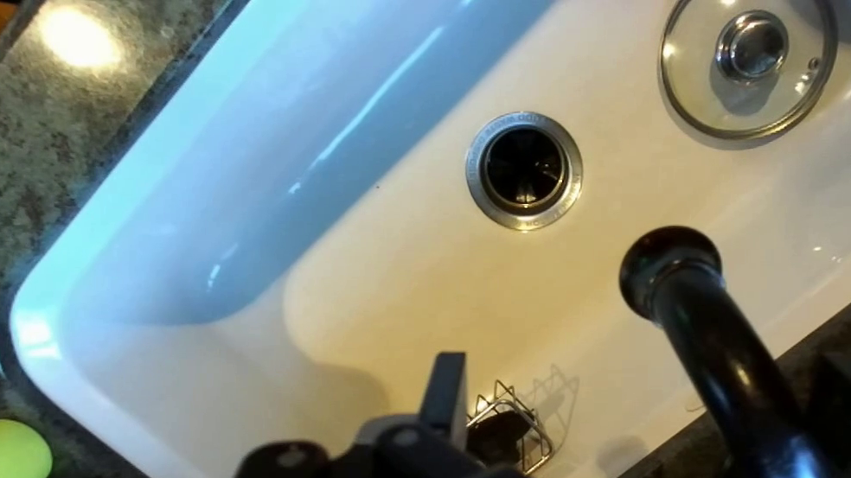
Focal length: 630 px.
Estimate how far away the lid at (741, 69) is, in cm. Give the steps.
Real size ~ 15.1 cm
Edges: (661, 69), (830, 69)
Size in the image = 830 - 661 = 169 px
Depth = focal length * real size / size in the image = 630 * 15.1 / 169 = 56.3 cm
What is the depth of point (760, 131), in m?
0.596
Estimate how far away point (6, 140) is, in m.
0.400
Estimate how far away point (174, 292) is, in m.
0.601
